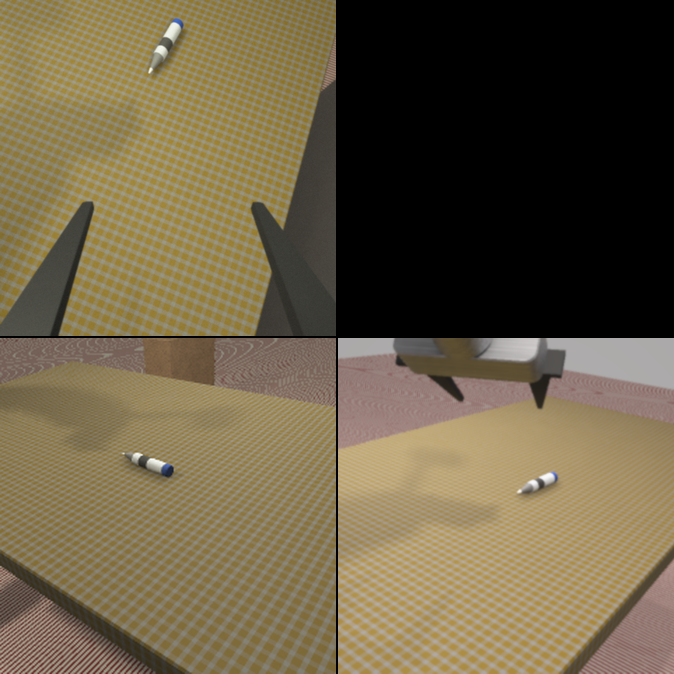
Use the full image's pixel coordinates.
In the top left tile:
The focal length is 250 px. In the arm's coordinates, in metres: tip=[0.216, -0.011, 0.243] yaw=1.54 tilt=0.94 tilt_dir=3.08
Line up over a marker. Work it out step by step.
Marker: at (166, 43)
Where the gripper would land if it went straight down: (161, 223)
Offset right in the image ≈ 0.004 m
Offset up in the image ≈ 0.233 m
Image right, in the arm's axes = (cos(yaw), sin(yaw)) = (cos(1.54), sin(1.54)) = (0.031, 1.000)
Image up, in the arm's axes = (-sin(yaw), cos(yaw)) = (-1.000, 0.031)
Move = offset right × image right + offset up × image up = 0.004 × (0.031, 1.000) + 0.233 × (-1.000, 0.031) = (-0.233, 0.011) m
Goal = tip + move = (0.216, -0.011) + (-0.233, 0.011) = (-0.017, 0.000) m
Distance to move = √((-0.233)² + 0.011²) = 0.233 m
Lined up before moving (within 0.02 m)? 0.233 ≥ 0.02, so no
